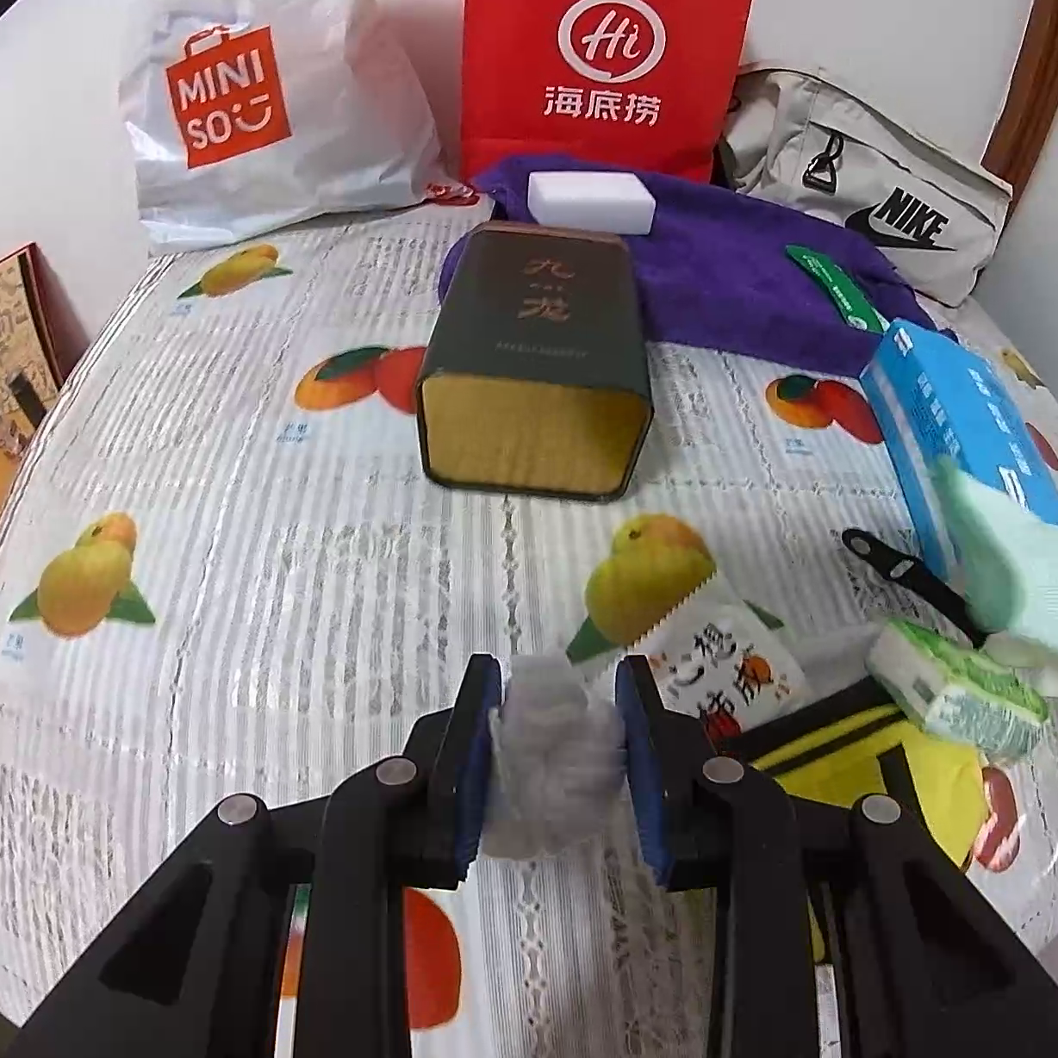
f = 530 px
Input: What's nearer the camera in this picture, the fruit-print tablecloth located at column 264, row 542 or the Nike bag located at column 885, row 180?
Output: the fruit-print tablecloth
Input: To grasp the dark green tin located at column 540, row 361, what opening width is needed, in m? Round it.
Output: around 0.08 m
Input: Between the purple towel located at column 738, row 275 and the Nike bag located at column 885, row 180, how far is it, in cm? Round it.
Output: around 22 cm
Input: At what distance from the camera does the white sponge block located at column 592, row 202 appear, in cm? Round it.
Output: around 30 cm
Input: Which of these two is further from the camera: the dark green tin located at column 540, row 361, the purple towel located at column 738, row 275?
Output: the purple towel
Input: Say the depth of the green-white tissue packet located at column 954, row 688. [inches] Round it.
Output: around 5 in
